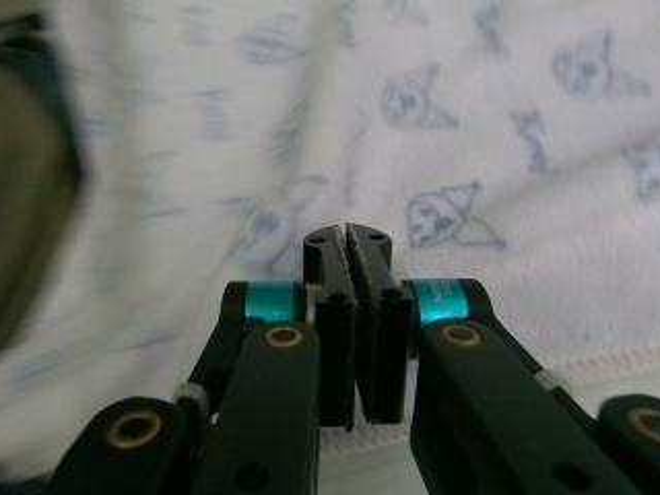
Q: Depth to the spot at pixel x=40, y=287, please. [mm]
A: Maybe 227 millimetres.
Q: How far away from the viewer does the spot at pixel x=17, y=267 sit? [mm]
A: Estimated at 220 millimetres.
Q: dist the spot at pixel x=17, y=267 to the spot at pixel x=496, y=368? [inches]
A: roughly 9.5 inches
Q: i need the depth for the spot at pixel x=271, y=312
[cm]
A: 8.8 centimetres from the camera.
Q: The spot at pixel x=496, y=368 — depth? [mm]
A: About 66 millimetres from the camera.
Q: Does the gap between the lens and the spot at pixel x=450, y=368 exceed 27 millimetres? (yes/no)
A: Yes.
